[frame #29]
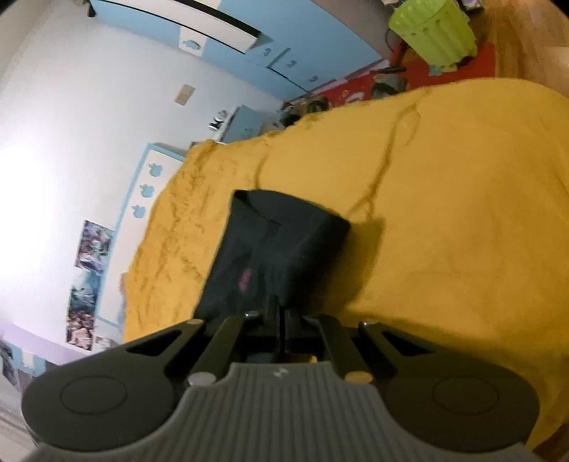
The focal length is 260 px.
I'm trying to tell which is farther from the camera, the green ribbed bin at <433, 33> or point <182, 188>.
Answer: Point <182, 188>
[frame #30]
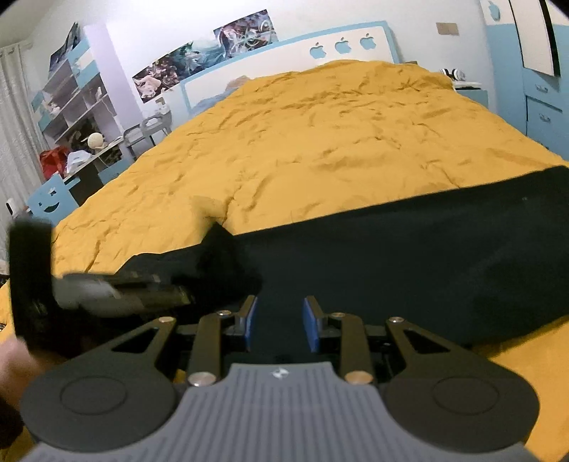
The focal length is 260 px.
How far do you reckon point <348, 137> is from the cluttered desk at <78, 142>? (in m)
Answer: 3.20 metres
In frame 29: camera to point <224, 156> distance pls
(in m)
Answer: 0.93 metres
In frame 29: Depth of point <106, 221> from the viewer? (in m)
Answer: 1.86 metres
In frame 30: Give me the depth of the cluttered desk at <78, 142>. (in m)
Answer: 2.28 metres
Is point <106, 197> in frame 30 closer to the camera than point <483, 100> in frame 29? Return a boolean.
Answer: False
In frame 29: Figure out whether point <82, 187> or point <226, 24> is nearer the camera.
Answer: Point <226, 24>
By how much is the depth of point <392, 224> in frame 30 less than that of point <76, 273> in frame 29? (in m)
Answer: 1.59 metres
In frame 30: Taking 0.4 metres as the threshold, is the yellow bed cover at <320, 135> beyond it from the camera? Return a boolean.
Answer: True
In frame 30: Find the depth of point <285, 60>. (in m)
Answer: 1.57 metres
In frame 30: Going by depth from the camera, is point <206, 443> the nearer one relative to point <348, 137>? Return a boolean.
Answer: True
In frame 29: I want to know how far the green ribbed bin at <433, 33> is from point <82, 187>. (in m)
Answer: 2.50 metres
